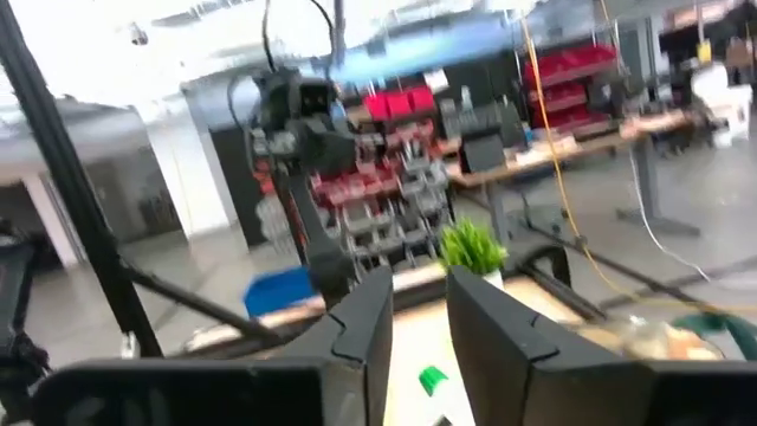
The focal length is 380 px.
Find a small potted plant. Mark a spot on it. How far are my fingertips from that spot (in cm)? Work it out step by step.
Where the fingertips would meet: pixel (417, 279), depth ~ 10.9 cm
Small potted plant: pixel (471, 246), depth ~ 61.4 cm
Ahead = object depth - fingertip depth = 61.4 - 10.9 = 50.5 cm
Right of the fingertips ~ 13.6 cm
Down from the fingertips ~ 3.3 cm
Distance = sqrt(ahead**2 + right**2 + down**2) = sqrt(50.5**2 + 13.6**2 + 3.3**2) = 52.4 cm
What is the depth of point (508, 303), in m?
0.078
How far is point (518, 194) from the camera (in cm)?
347.2
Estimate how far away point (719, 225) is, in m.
2.575
